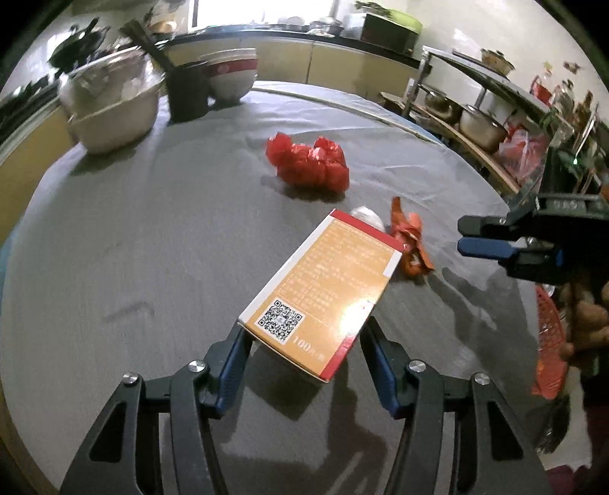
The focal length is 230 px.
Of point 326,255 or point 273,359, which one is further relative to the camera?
point 273,359

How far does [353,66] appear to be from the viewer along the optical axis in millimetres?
1068

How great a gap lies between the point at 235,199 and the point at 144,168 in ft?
0.484

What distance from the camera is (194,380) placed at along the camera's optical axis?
0.218 feet

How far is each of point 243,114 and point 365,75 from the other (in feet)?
4.373

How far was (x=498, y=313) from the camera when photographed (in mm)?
185

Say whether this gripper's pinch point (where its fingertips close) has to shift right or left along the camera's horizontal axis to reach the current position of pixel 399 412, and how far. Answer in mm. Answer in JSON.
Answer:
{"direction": "right", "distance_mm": 32}

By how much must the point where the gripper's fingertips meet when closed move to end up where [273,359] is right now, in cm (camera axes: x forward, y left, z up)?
(0.9, 1.9, -2.8)

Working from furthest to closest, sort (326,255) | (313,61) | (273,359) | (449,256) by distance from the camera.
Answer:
(313,61), (449,256), (273,359), (326,255)

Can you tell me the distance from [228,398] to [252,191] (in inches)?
7.63

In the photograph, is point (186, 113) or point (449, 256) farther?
point (186, 113)

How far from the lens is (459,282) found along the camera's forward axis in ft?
0.657

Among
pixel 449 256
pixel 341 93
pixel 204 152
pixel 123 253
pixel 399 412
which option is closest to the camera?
pixel 399 412

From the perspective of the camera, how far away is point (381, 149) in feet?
1.073

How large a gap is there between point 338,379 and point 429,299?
10.9 centimetres

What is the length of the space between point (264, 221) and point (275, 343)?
137mm

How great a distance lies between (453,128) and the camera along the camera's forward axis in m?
0.672

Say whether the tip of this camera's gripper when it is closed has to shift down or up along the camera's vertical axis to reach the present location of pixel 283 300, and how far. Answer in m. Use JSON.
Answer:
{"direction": "up", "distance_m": 0.019}

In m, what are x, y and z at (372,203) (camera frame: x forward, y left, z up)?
(0.241, -0.074, 0.063)

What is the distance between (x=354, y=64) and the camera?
1058 millimetres

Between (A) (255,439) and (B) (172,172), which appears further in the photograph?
(B) (172,172)

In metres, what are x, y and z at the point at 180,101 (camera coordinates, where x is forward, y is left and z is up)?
(0.281, 0.205, 0.266)

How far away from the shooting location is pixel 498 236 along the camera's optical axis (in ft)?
0.461

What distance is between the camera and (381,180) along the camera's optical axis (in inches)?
10.68

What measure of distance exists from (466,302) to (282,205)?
204mm

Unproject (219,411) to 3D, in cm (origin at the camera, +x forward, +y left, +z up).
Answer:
(6.2, 2.8, -4.9)

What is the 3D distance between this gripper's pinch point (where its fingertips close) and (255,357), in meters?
0.041
